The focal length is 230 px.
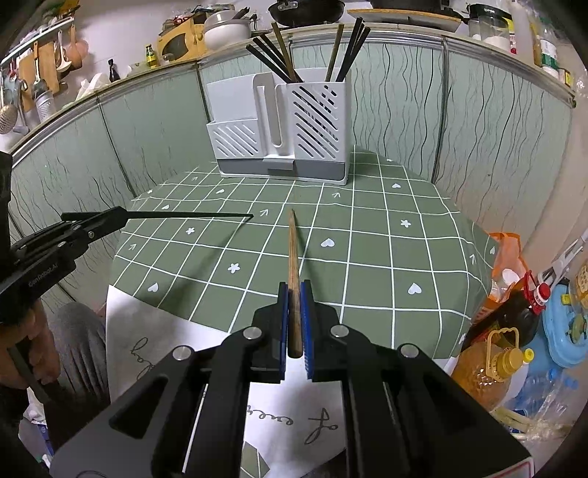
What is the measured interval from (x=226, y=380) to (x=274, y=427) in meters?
0.117

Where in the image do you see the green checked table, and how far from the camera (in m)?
(368, 235), 0.260 m

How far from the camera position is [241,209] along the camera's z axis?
326 mm

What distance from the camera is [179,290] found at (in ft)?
0.754

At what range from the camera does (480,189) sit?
477 millimetres

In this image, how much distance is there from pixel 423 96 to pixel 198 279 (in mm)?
643

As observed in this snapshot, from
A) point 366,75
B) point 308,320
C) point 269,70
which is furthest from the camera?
point 269,70

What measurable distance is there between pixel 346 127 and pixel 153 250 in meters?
0.329

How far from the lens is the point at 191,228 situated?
0.308 meters

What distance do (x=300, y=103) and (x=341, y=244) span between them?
20.1cm

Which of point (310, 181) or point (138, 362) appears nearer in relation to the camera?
point (138, 362)

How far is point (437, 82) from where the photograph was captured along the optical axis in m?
0.386

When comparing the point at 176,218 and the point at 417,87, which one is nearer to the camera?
the point at 176,218

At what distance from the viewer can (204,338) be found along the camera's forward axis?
0.608 ft

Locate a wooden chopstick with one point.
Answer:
(293, 254)

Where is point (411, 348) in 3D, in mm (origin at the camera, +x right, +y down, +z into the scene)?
(43, 41, 66)

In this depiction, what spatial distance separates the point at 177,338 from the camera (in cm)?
18.6

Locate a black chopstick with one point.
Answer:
(191, 215)

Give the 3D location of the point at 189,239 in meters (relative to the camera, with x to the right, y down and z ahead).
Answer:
(-0.142, 0.006, 0.291)

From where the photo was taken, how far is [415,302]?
0.616ft
